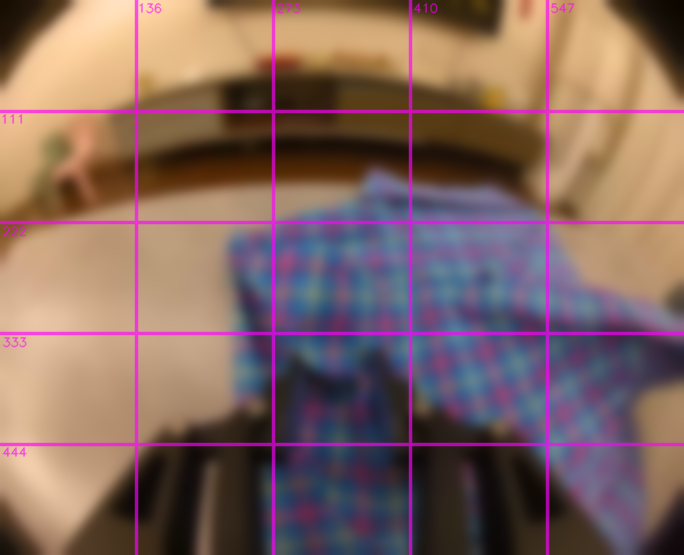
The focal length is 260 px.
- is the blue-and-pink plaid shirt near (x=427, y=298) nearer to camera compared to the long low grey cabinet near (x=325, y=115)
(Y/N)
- Y.
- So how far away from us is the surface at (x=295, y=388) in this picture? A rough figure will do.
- 9cm.
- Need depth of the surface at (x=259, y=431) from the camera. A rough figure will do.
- 7cm.
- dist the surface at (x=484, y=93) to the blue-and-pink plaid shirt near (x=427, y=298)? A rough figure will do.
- 142cm.
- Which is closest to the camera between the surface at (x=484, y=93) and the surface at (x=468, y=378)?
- The surface at (x=468, y=378).
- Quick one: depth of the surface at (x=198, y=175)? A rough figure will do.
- 98cm.
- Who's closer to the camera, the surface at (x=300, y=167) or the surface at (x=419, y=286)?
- The surface at (x=419, y=286).
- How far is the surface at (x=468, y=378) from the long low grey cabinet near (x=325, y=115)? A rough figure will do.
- 120cm.
